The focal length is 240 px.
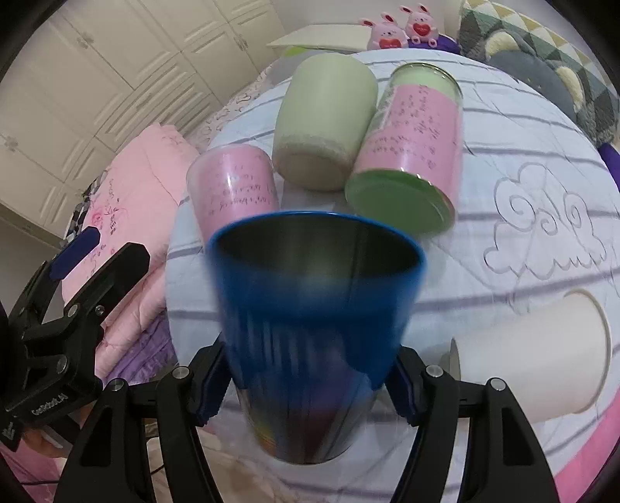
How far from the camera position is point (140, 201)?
2.000ft

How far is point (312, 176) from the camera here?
161mm

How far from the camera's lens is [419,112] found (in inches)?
4.11

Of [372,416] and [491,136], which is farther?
[491,136]

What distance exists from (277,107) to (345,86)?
5.44 inches

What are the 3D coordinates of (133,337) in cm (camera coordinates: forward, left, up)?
(60.7, 56.3, -23.7)

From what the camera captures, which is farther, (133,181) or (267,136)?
(133,181)

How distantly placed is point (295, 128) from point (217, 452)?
0.241m

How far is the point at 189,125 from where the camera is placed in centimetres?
136.8

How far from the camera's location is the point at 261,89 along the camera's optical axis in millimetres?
970

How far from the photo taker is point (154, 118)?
114.7cm

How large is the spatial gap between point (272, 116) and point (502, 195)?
24.7 cm

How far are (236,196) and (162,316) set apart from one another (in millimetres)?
674

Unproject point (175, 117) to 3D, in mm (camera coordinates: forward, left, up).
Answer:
(1245, 907, 1029)

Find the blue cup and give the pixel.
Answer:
(310, 310)

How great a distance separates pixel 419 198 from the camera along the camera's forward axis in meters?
0.106

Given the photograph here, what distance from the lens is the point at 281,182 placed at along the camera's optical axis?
0.642 ft

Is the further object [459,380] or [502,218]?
[502,218]
